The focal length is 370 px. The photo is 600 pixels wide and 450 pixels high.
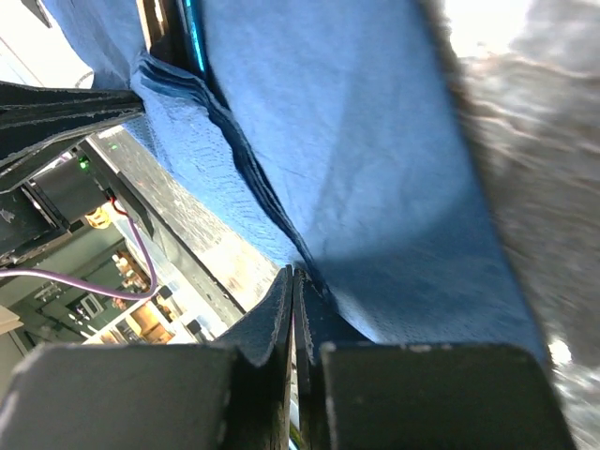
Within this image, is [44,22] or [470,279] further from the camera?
[44,22]

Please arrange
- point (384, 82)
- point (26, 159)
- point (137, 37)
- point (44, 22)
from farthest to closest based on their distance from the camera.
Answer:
point (44, 22) → point (26, 159) → point (137, 37) → point (384, 82)

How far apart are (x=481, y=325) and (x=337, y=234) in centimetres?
4.4

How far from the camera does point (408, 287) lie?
0.101 metres

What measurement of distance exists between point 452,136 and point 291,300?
71mm

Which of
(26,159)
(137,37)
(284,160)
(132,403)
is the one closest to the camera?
(132,403)

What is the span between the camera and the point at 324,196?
0.102 meters

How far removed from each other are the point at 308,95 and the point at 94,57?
14.7 cm

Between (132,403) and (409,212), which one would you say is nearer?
(132,403)

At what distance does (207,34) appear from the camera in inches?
3.67

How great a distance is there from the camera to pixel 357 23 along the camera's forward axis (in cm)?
6.1

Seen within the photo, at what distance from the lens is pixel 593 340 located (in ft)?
0.215

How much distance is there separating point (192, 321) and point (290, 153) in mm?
770

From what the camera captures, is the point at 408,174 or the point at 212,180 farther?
the point at 212,180

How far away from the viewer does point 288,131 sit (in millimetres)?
95

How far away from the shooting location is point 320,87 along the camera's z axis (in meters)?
0.077

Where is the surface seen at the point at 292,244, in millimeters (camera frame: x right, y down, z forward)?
(-2, 7, 132)

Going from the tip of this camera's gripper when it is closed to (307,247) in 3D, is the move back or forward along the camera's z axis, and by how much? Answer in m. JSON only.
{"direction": "back", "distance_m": 0.021}

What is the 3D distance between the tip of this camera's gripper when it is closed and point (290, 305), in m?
0.039

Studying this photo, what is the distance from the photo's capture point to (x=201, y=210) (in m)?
0.218

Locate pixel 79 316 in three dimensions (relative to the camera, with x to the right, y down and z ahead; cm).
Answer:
(-273.4, 113.0, 453.4)

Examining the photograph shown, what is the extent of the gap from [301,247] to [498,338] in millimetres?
68

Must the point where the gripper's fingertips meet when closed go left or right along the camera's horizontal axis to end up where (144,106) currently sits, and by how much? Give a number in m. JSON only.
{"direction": "left", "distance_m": 0.066}

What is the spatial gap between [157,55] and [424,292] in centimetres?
10.4

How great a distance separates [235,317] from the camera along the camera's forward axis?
0.363 metres

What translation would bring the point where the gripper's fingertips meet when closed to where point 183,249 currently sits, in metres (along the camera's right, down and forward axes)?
(-0.111, 0.003, 0.212)

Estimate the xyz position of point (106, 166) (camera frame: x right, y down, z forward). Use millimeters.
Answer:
(-206, -64, 391)
